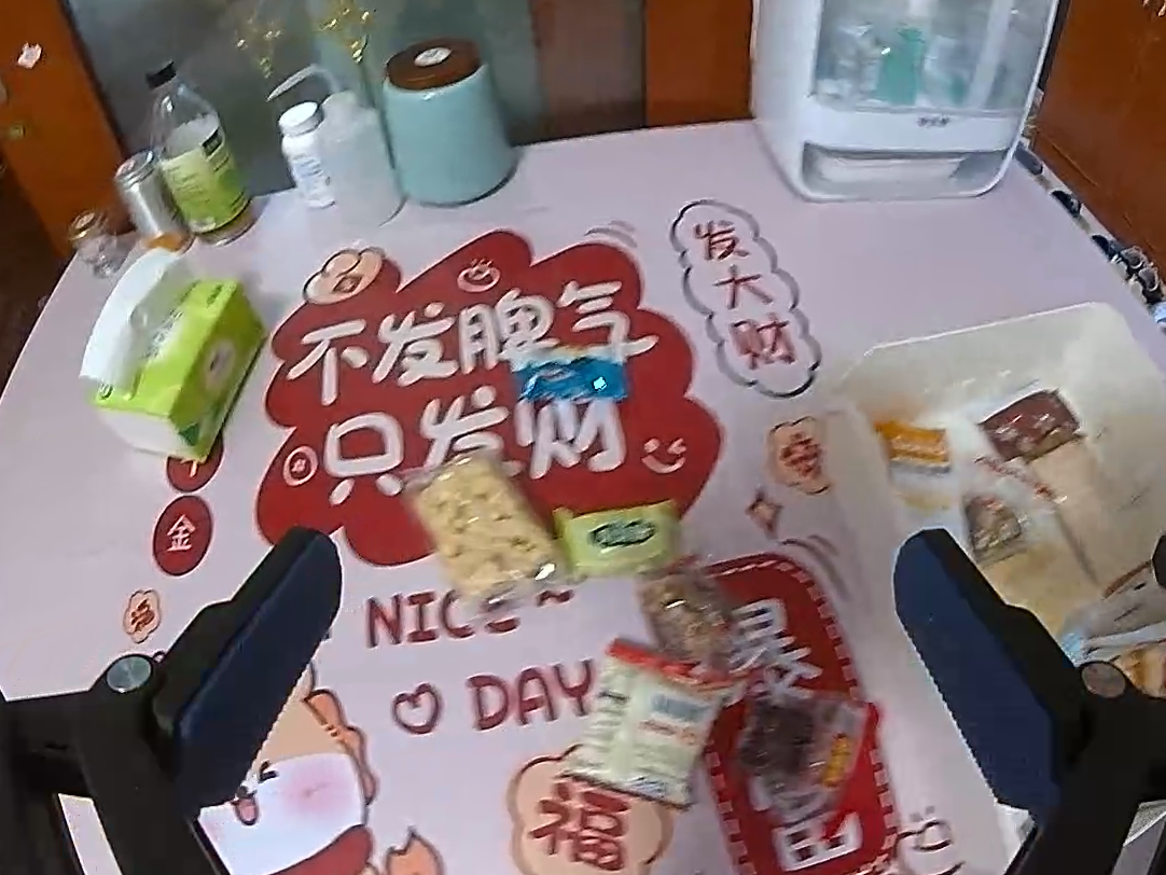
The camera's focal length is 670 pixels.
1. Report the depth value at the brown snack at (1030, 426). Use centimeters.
roughly 40.2 cm
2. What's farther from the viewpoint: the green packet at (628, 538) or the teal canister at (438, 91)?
the teal canister
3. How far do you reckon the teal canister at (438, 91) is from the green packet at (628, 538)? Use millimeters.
roughly 393 mm
